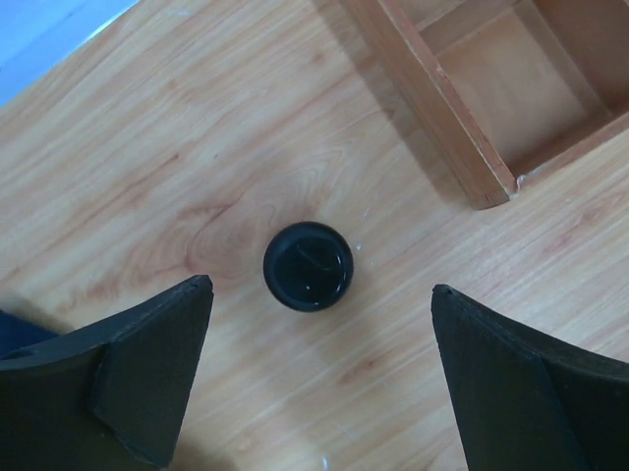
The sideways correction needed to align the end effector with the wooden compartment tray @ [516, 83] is eleven centimetres to the right.
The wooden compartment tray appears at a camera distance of twenty-one centimetres.
